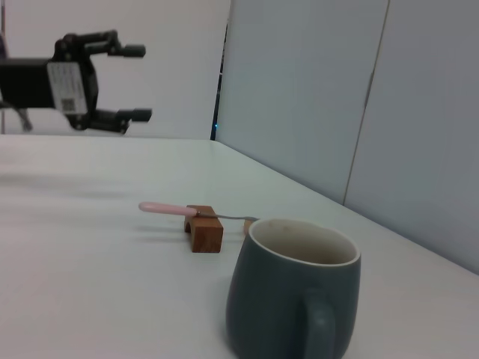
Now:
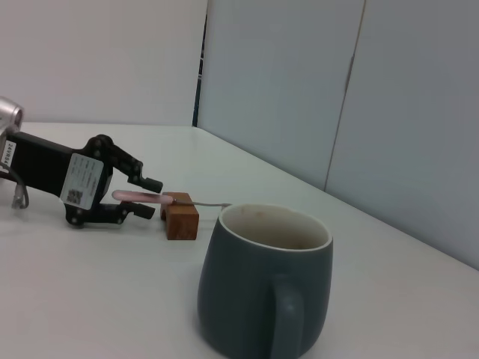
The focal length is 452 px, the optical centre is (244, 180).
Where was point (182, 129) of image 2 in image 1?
[201, 142]
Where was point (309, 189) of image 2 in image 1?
[328, 203]
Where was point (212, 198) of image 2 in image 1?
[233, 211]
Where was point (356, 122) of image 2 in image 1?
[376, 137]
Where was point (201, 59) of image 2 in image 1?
[220, 73]
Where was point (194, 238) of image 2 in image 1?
[218, 251]
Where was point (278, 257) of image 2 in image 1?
[309, 272]
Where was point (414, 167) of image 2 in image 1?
[435, 183]
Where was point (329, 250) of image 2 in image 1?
[358, 265]
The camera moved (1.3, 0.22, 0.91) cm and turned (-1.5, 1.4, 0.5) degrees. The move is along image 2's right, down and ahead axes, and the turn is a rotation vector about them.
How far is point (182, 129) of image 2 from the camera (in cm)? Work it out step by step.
In image 1: (201, 142)
Lens distortion: small
With the camera's turn undone = (201, 142) rotated by (1.5, -1.4, -0.5) degrees = (189, 130)
Disparity in x = 189 - 182 = 7 px, too small to triangulate
Estimated depth ≈ 94.8 cm
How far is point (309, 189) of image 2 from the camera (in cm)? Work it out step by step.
In image 1: (328, 203)
Lens distortion: small
With the camera's turn undone = (328, 203) rotated by (1.5, -1.4, -0.5) degrees = (317, 190)
Disparity in x = 317 - 309 = 8 px, too small to triangulate
Estimated depth ≈ 69.1 cm
